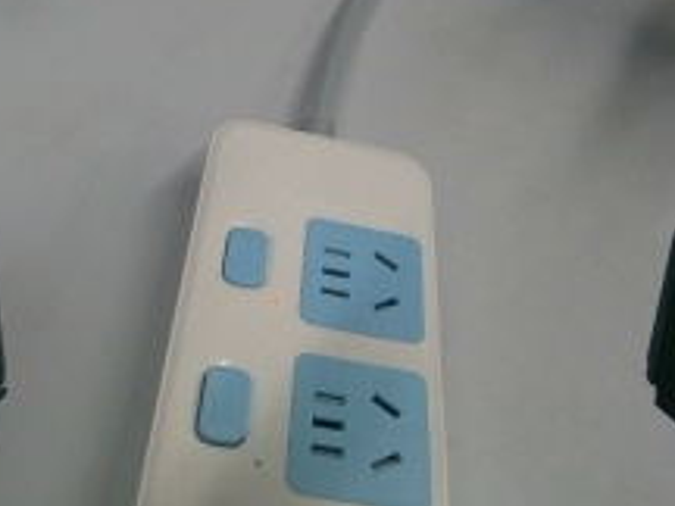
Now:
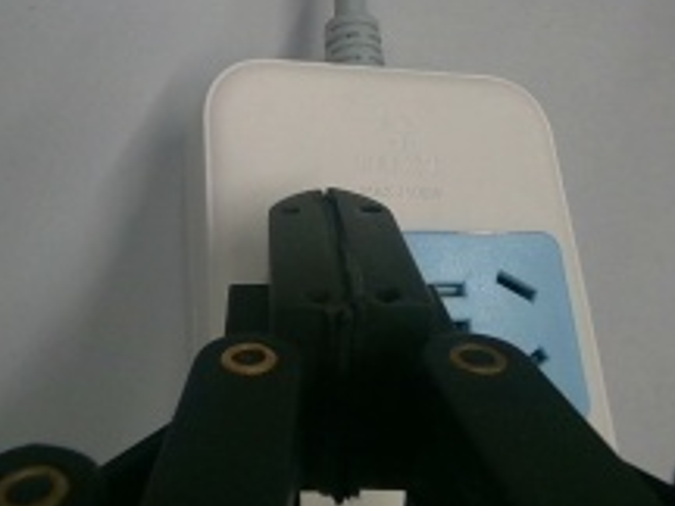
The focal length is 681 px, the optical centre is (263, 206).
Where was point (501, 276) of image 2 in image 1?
[377, 254]
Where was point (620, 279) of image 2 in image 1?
[502, 315]
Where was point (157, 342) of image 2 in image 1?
[164, 287]
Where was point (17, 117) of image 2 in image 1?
[107, 153]
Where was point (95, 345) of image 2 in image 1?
[125, 281]
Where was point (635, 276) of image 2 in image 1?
[515, 315]
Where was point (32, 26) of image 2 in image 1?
[127, 109]
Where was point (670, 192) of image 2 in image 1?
[552, 267]
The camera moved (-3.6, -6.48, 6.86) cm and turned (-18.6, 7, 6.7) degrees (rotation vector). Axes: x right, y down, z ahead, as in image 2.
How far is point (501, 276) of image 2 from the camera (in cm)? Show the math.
In image 1: (377, 254)
Lens distortion: small
Corrected for the turn = (377, 254) rotated by (18.6, -7, -6.7) degrees = (286, 21)
Shift in y = 21 − 276 = -255 px
Pixels from centre = 21 − 206 = -185 px
Depth = (focal length × move down − pixels from centre × move ahead) ÷ shift = (681 × (-6.48) − (-185) × 6.86) ÷ (-255) = (-4412.88 − (-1269.1)) ÷ (-255) = -3143.78 ÷ (-255) = 12.3 cm
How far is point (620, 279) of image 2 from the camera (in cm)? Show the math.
In image 1: (502, 315)
Lens distortion: small
Corrected for the turn = (502, 315) rotated by (18.6, -7, -6.7) degrees = (411, 69)
Shift in y = 69 − 279 = -210 px
Pixels from centre = 69 − 206 = -137 px
Depth = (focal length × move down − pixels from centre × move ahead) ÷ shift = (681 × (-6.48) − (-137) × 6.86) ÷ (-210) = (-4412.88 − (-939.82)) ÷ (-210) = -3473.06 ÷ (-210) = 16.5 cm
